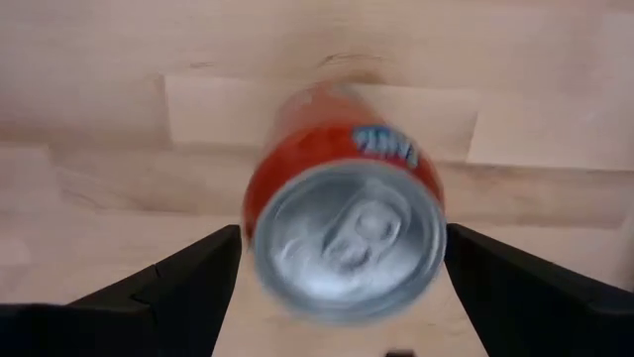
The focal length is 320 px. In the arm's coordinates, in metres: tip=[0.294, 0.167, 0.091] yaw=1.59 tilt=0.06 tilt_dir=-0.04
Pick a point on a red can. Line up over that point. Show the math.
Red can: pixel (342, 249)
Spot straight below the gripper: (345, 235)
Offset right in the image: about -0.003 m
Offset up in the image: about 0.009 m (measured in the arm's xy plane; from this camera angle, the point appears below the landing spot)
Image right, in the arm's axes = (cos(yaw), sin(yaw)) = (cos(1.59), sin(1.59)) = (-0.019, 1.000)
Image up, in the arm's axes = (-sin(yaw), cos(yaw)) = (-1.000, -0.019)
Move = offset right * image right + offset up * image up = -0.003 * (-0.019, 1.000) + 0.009 * (-1.000, -0.019) = (-0.009, -0.003) m
Target = tip + move = (0.294, 0.167) + (-0.009, -0.003) = (0.285, 0.164) m
Length of the move = sqrt((-0.009)^2 + (-0.003)^2) = 0.009 m
Lined up to begin with (within 0.02 m)? 0.009 < 0.02, so yes
